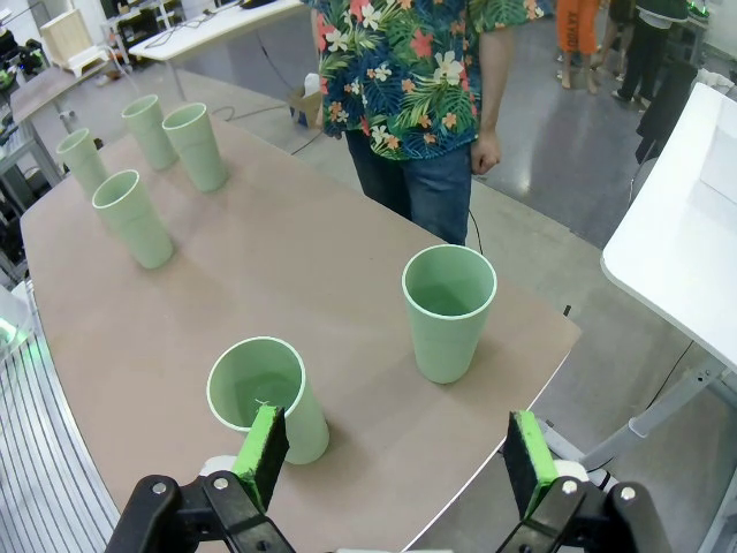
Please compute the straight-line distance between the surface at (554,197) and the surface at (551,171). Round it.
That's roughly 0.2 m.

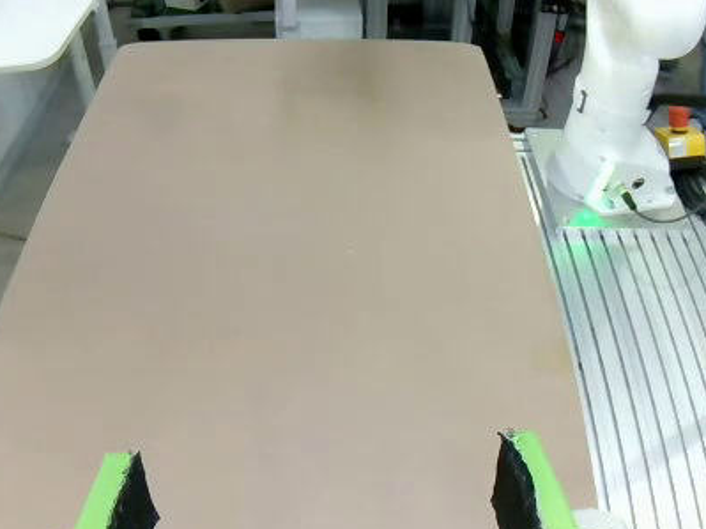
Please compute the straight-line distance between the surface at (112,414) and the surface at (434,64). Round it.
That's roughly 0.7 m.

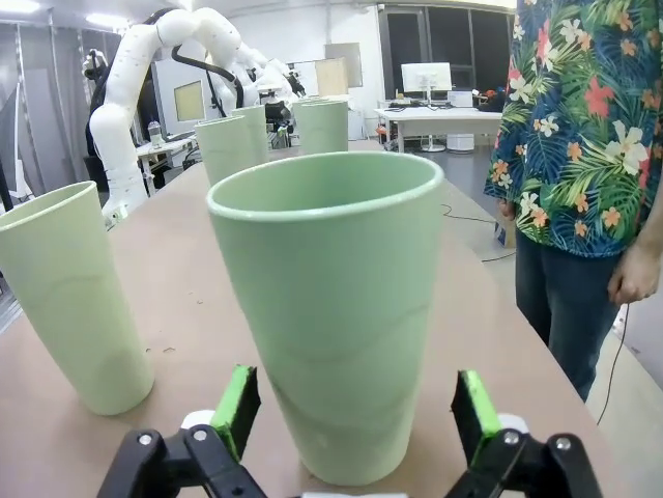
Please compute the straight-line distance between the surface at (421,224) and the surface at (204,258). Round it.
That's roughly 0.4 m.

